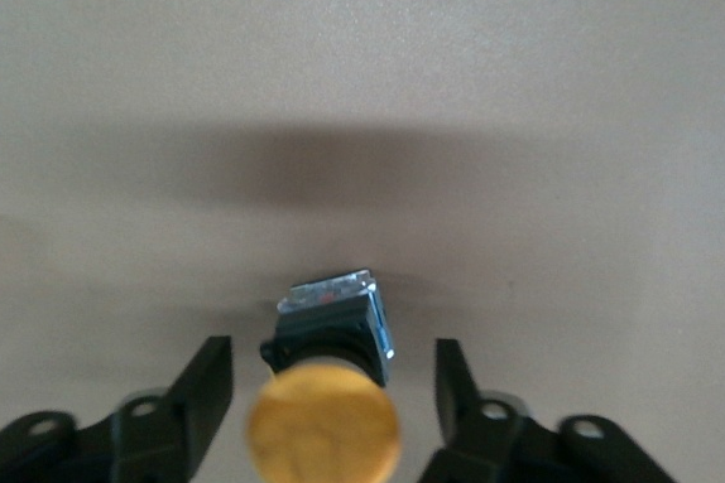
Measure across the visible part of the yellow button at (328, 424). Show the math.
Actual span ≈ 3.6 cm
Edges: (248, 424), (398, 424)
Apparent span = 398 − 248 = 150 px
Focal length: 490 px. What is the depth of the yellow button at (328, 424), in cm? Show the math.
Depth = focal length × actual span / apparent span = 490 × 3.6 / 150 = 11.8 cm
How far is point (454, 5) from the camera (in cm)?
17.2
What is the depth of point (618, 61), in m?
0.176
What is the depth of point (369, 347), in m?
0.150
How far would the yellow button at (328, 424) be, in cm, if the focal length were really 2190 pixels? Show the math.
Depth = focal length × actual span / apparent span = 2190 × 3.6 / 150 = 52.6 cm
